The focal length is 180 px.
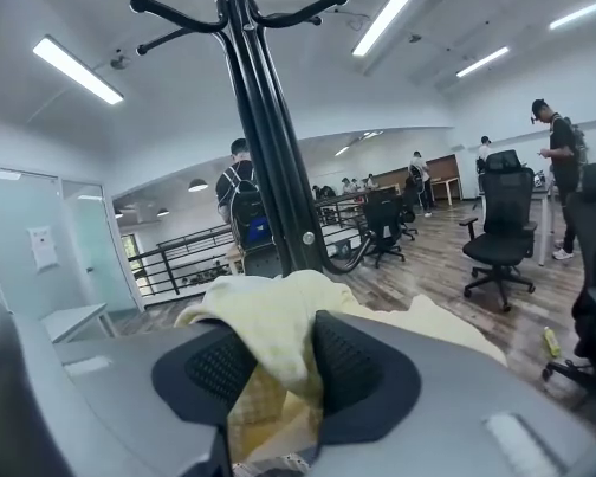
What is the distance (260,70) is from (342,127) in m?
3.31

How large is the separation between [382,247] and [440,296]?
3.183 feet

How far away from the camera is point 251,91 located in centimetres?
15.2

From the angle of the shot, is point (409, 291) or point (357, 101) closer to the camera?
point (409, 291)

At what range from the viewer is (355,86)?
2.63 m

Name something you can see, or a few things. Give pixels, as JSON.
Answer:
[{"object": "glass partition", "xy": [89, 253]}]

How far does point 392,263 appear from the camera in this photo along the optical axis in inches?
90.30

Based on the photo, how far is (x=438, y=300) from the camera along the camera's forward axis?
4.447 ft

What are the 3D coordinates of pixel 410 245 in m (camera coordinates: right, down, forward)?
(1.812, 0.135, 2.634)

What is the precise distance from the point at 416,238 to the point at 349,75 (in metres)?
3.24

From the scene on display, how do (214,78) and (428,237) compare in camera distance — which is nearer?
(214,78)

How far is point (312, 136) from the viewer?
8.967 feet

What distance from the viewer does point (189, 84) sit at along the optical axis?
190.3cm

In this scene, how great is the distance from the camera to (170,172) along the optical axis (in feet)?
7.61

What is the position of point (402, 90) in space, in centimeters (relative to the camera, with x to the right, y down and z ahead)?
(230.4, -309.1, 280.2)

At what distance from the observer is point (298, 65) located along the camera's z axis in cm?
227.5

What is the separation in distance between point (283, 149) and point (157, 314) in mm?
3340

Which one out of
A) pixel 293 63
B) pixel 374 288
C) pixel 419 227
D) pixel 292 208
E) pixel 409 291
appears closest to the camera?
pixel 292 208
